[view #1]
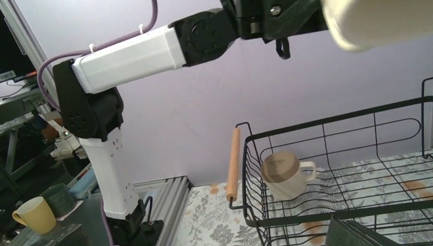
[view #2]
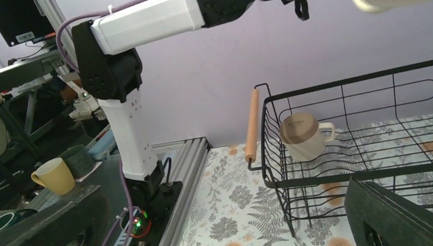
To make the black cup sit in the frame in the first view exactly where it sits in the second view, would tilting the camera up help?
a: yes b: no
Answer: b
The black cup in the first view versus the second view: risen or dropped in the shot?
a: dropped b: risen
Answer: a
